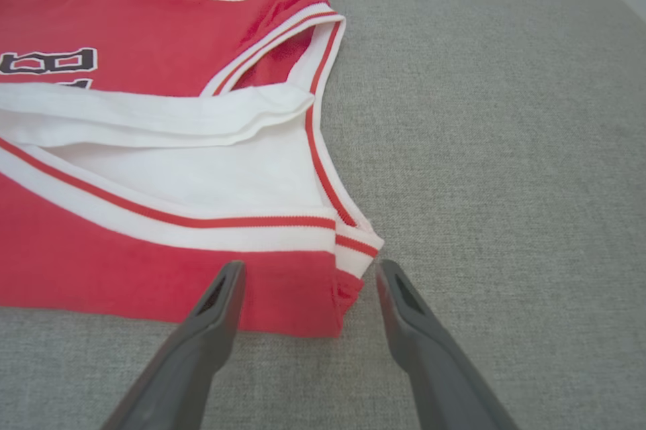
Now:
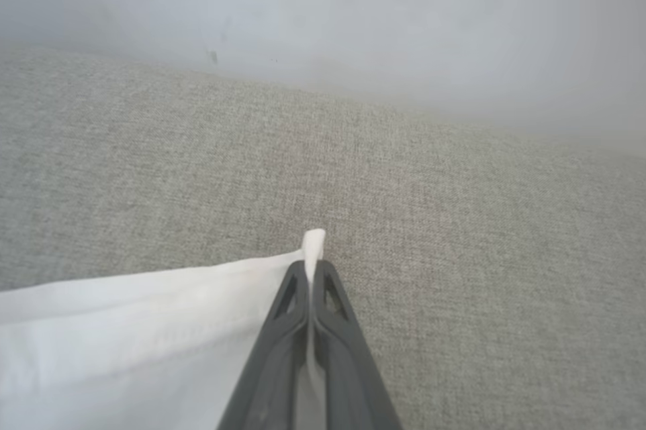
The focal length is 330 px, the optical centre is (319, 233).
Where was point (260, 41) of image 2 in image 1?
out of view
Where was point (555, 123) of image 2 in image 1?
out of view
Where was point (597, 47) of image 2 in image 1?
out of view
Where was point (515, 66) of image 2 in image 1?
out of view
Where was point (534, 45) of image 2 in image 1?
out of view
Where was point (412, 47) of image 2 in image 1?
out of view
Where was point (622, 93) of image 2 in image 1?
out of view
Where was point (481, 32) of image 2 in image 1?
out of view
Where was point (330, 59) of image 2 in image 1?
out of view
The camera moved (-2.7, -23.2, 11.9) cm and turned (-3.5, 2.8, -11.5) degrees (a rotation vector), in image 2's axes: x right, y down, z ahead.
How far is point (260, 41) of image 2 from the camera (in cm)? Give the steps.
Same point in image 1: out of view, so can't triangulate
Depth by eye ≈ 24.0 cm
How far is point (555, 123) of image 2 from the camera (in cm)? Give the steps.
Same point in image 1: out of view, so can't triangulate
Depth by eye ≈ 25.9 cm
